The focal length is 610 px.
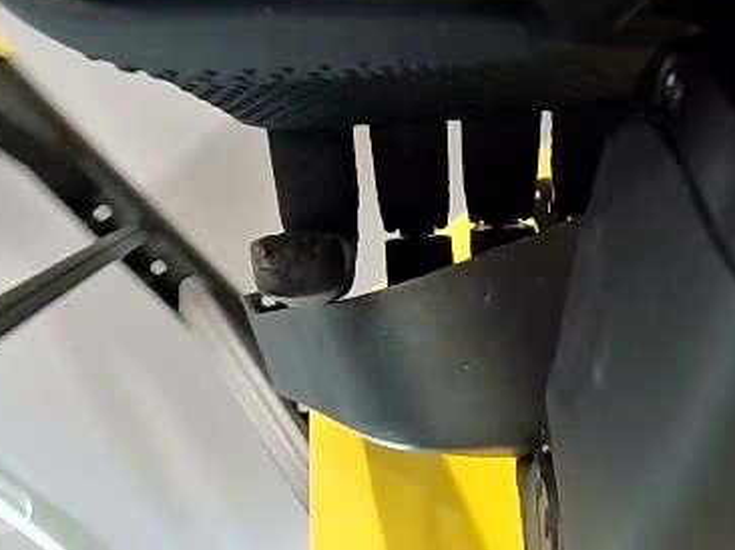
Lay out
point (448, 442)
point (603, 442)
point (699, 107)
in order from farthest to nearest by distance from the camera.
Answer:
point (448, 442), point (603, 442), point (699, 107)

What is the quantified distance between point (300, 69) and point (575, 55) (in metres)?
0.03

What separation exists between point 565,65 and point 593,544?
0.06 meters

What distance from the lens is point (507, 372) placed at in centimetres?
9.2

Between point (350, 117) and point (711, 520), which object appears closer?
point (711, 520)

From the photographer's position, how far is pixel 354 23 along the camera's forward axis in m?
0.06

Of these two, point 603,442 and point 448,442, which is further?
point 448,442

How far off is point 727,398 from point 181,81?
0.220 ft

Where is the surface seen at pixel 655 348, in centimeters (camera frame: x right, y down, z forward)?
(3.0, 0.8, 6.1)

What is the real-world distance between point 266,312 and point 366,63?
83mm

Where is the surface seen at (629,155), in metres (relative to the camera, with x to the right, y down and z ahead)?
(0.027, -0.012, 0.059)

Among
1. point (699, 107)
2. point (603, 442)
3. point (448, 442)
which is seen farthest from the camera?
point (448, 442)

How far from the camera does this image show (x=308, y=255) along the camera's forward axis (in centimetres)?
13.2

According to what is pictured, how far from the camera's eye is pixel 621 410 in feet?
0.22

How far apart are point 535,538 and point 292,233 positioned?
7.7cm

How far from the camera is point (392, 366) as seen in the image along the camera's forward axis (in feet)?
0.35

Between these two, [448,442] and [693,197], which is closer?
[693,197]

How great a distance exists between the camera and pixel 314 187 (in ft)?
0.43

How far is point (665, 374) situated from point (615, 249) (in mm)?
14

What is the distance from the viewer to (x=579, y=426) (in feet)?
0.25

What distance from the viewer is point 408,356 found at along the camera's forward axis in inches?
4.07

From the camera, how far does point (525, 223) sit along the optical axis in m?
0.14

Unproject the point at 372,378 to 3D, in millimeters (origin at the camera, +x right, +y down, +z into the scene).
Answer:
(1, 18, 111)
